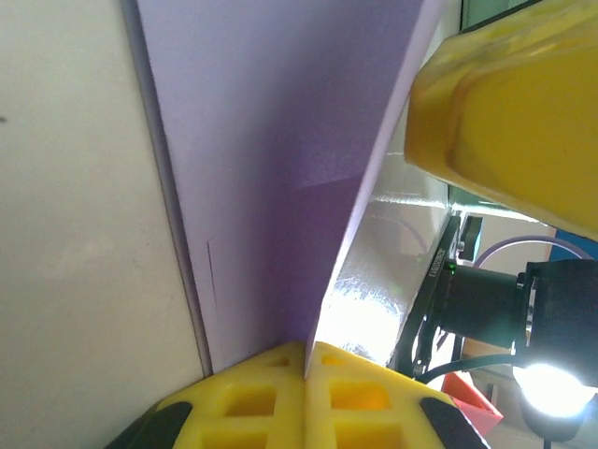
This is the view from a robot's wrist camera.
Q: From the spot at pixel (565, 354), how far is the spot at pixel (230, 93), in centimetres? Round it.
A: A string stretched from the spot at pixel (565, 354) to the spot at pixel (230, 93) would measure 29 centimetres.
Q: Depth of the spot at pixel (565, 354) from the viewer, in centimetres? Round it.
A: Looking through the camera, the spot at pixel (565, 354) is about 25 centimetres away.
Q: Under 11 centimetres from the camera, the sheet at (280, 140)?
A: yes
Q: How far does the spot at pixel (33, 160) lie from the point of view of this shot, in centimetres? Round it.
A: The distance from the camera to the spot at pixel (33, 160) is 4 centimetres.
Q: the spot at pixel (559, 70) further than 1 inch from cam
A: yes
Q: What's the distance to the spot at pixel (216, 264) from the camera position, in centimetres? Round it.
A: Seen from the camera, the spot at pixel (216, 264) lies at a depth of 7 centimetres.
